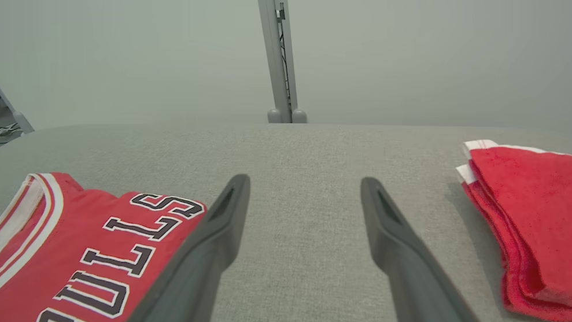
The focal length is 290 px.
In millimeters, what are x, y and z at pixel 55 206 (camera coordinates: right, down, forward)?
(-240, 47, 305)

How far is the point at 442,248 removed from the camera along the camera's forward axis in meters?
0.237

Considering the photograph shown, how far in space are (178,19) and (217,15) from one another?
0.341ft

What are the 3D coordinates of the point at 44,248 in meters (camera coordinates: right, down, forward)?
(-0.219, 0.079, 0.263)

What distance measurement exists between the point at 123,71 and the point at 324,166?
756mm

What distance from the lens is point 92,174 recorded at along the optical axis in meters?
0.404

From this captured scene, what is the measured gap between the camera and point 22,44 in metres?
0.875

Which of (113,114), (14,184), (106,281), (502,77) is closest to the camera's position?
(106,281)

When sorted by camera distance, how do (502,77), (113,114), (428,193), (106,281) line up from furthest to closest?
(113,114), (502,77), (428,193), (106,281)

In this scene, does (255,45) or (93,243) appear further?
(255,45)

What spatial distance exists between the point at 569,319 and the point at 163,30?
876mm

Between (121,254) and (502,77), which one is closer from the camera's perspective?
(121,254)

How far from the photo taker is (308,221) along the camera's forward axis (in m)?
0.281

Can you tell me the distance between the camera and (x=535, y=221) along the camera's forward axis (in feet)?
0.633

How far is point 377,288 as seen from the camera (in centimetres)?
21.8

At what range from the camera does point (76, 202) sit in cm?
31.2

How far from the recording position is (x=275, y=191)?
32.3 cm

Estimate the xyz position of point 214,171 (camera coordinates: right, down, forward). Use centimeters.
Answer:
(-9.0, 1.4, 36.9)

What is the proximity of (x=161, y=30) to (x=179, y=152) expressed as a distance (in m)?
0.470

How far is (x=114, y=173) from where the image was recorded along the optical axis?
40.0 cm

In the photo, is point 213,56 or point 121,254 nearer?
point 121,254

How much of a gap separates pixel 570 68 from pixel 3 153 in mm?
1126

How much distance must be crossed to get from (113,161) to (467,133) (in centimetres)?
52.2
